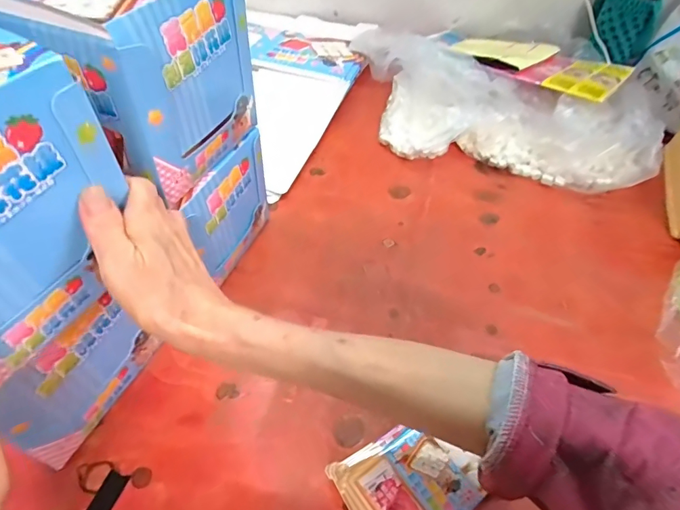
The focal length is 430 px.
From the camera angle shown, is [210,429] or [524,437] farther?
[210,429]

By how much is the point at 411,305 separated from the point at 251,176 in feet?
0.725

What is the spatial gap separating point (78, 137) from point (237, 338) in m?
0.138

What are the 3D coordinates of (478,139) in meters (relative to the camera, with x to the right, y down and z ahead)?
(0.205, -0.170, 0.632)

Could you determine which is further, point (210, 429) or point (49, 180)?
point (210, 429)

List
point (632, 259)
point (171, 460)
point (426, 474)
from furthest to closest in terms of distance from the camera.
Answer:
point (632, 259) > point (171, 460) > point (426, 474)

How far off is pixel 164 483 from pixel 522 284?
41.2 cm

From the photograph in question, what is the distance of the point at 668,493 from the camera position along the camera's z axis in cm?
18.6

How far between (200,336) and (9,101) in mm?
141

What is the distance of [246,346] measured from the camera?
22.9 centimetres

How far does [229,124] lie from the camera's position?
382 millimetres

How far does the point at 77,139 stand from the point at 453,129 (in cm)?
49.4

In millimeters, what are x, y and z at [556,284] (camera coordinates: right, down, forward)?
(256, 35, 504)

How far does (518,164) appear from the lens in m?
0.619

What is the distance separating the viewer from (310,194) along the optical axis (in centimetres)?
56.8

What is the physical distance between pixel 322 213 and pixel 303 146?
13.8 cm

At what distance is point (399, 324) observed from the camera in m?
0.452

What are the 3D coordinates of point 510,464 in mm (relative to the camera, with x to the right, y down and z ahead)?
(85, 104, 213)

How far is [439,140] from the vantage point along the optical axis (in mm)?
618

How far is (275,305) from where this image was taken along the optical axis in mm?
466

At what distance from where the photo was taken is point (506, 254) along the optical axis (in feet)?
1.729

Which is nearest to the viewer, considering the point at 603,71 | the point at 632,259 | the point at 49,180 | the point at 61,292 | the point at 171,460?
the point at 49,180

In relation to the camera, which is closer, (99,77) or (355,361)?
(355,361)
